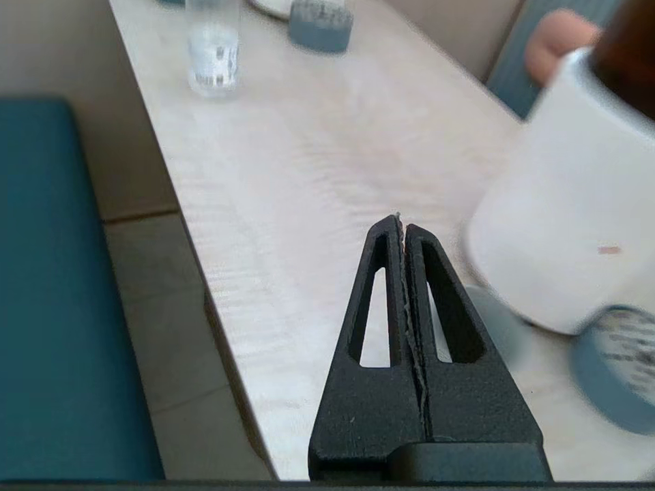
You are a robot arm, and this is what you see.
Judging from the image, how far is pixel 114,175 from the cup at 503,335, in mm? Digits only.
1343
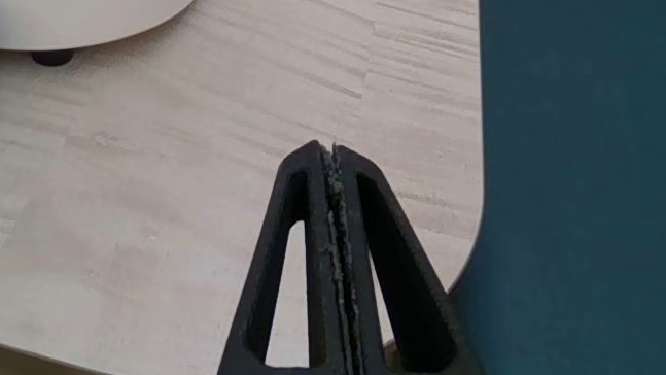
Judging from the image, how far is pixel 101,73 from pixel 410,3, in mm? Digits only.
208
